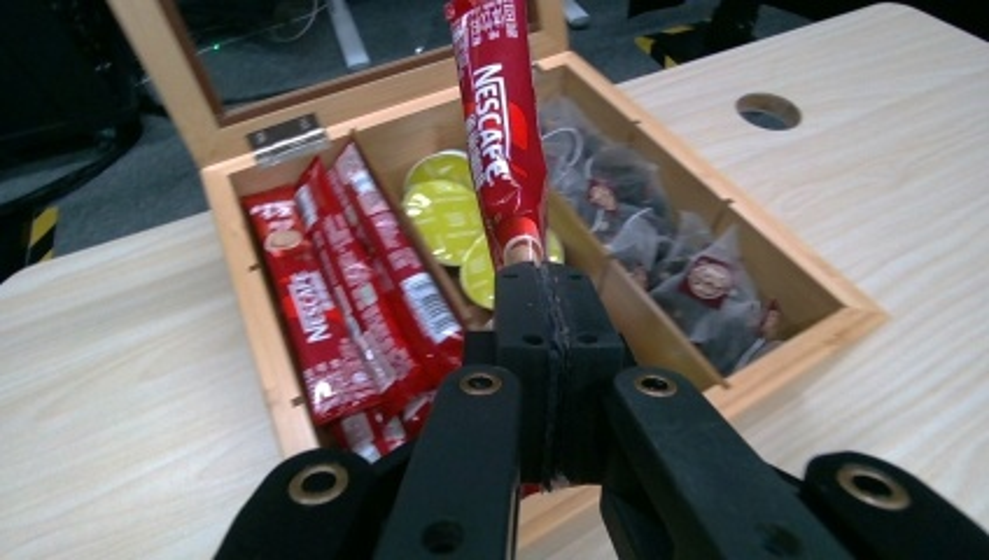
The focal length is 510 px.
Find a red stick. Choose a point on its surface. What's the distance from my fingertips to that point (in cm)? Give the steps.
Where the fingertips would meet: pixel (540, 309), depth ≈ 11.2 cm
Red stick: pixel (500, 129), depth ≈ 13.2 cm
Ahead = object depth - fingertip depth = 13.2 - 11.2 = 2.0 cm
Right of the fingertips ≈ -0.9 cm
Down from the fingertips ≈ -4.6 cm
Straight-line distance = √(ahead² + right² + down²) = √(2.0² + (-0.9)² + (-4.6)²) = 5.1 cm
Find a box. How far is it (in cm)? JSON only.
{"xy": [817, 290], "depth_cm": 21.1}
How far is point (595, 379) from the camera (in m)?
0.081
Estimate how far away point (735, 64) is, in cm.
44.1
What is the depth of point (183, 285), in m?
0.306
